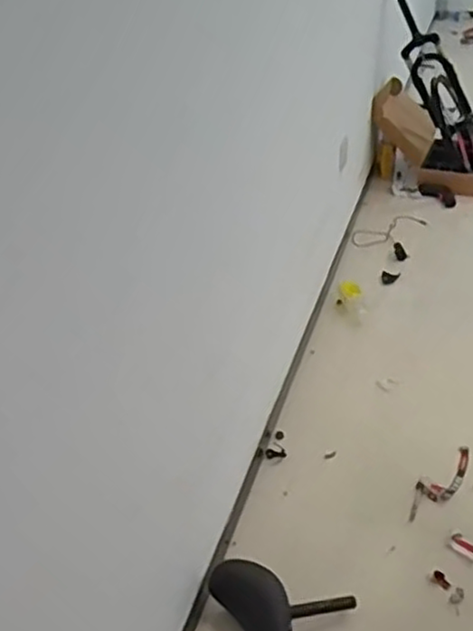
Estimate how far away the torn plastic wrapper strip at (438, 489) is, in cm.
143.0
